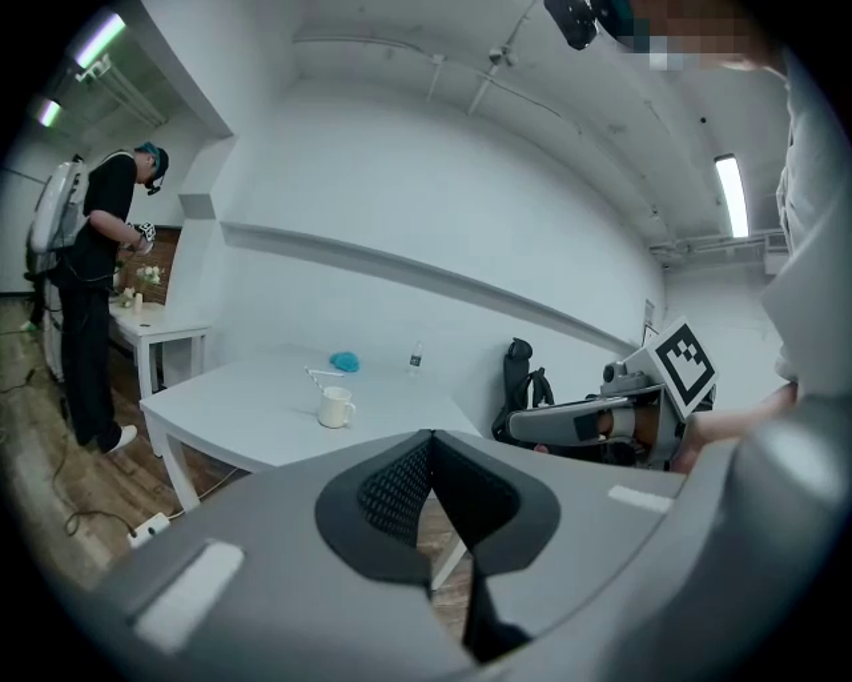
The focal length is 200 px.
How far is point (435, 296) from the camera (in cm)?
148.1
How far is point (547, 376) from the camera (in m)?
1.809
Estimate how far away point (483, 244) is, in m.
1.371
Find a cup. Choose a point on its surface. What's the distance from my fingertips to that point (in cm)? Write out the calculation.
Where the fingertips would meet: at (441, 430), depth: about 11.0 cm
Cup: at (336, 406), depth: about 49.6 cm
Ahead = object depth - fingertip depth = 49.6 - 11.0 = 38.6 cm
Right of the fingertips: about -25.4 cm
Down from the fingertips: about 13.1 cm
Straight-line distance = sqrt(ahead^2 + right^2 + down^2) = sqrt(38.6^2 + (-25.4)^2 + 13.1^2) = 48.0 cm
